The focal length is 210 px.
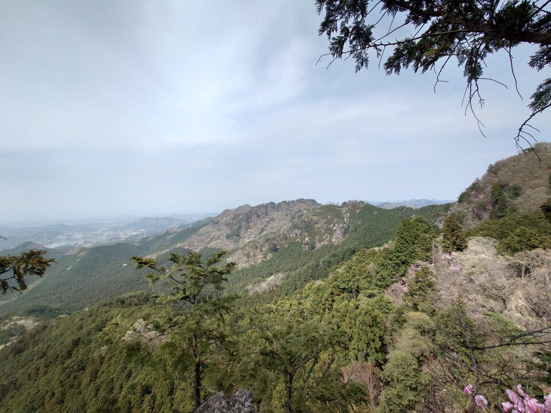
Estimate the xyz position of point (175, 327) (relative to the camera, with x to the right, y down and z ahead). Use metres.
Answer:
(-3.02, 3.66, 6.46)

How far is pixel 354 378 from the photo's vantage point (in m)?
14.9

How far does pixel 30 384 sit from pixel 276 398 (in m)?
76.4

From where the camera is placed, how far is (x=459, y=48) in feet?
12.2

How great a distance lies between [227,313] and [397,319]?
2160cm

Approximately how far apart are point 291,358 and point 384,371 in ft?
43.1

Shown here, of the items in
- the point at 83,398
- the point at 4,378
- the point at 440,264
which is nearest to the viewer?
the point at 440,264

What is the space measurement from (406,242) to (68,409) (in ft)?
215

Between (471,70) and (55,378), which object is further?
(55,378)

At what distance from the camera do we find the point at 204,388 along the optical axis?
7598mm

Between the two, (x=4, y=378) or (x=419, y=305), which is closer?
(x=419, y=305)

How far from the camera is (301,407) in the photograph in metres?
6.52

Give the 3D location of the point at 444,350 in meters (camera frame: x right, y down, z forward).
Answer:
(3.42, 2.92, 4.32)

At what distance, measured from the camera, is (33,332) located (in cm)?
7375

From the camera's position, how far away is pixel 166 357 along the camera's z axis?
6.12 m

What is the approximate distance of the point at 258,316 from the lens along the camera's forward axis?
314 inches

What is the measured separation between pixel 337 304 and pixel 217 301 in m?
31.7

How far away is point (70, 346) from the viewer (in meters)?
57.4

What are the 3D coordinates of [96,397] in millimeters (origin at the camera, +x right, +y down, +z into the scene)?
(-32748, 34956, 39188)

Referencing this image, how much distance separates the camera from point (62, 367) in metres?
48.9

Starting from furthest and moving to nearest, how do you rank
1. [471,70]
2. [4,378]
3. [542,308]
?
[4,378]
[542,308]
[471,70]

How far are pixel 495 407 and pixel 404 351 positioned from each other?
15678 mm

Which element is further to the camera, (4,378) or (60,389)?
(4,378)
